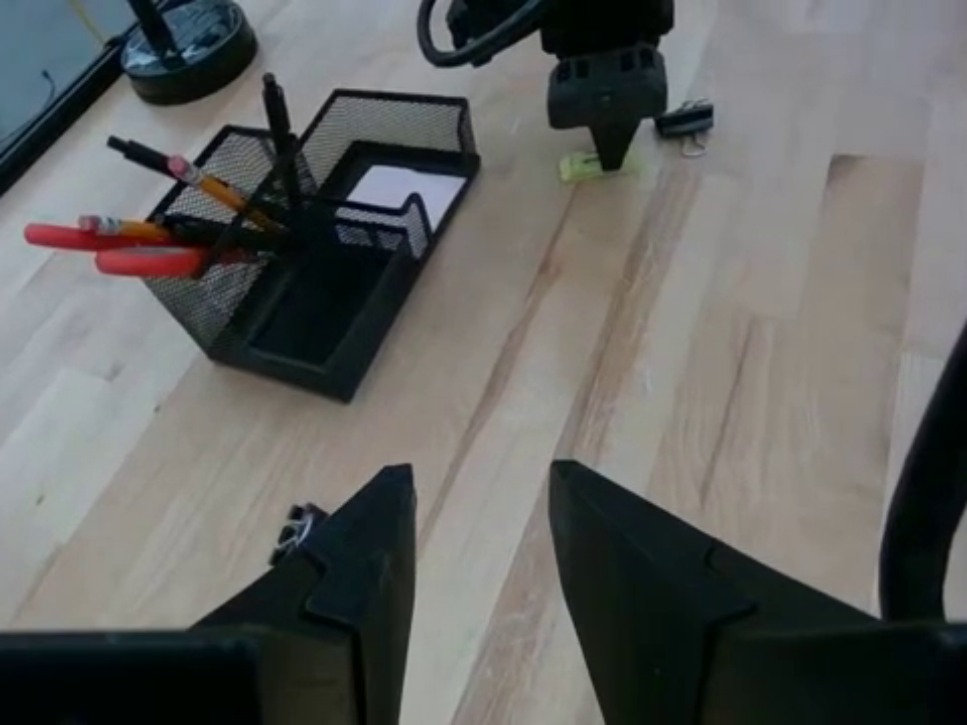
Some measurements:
Query: with the organizer at (287, 303) as reference, is the yellow-green eraser-like block at (579, 164) up or down in the image
a. down
b. up
Result: b.
Query: Does moving the gripper forward 40 cm result in the fingertips passing the organizer at (287, 303)?
a. Yes
b. No
Result: a.
Query: Is the yellow-green eraser-like block at (579, 164) farther left than the robot hand?
a. No
b. Yes
Result: a.
Query: In this image, would the yellow-green eraser-like block at (579, 164) be right or left of the organizer at (287, 303)?
a. right
b. left
Result: a.
